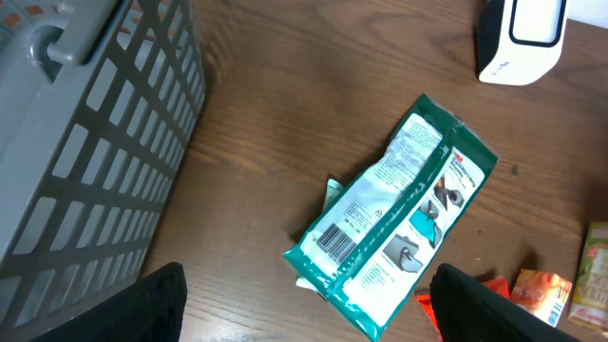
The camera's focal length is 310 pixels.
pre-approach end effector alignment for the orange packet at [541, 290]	27.0 cm to the right, then 20.4 cm down
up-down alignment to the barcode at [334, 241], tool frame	14.6 cm down
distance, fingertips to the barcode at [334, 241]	24.9 cm
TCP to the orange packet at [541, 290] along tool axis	18.4 cm
